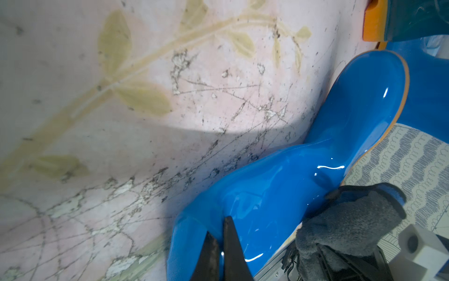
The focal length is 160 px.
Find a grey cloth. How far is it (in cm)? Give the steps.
Position in the image: (349, 227)
Edges: (299, 258), (397, 205)
Size in pixels = √((397 - 299)² + (258 - 205)²) = 111 px
True size ≈ 14.0 cm
Distance = focal length · true size / size in pixels = 160 · 14.0 / 111 = 20.2 cm
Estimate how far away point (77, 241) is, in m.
0.088
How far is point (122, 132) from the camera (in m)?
0.084
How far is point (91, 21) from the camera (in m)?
0.064
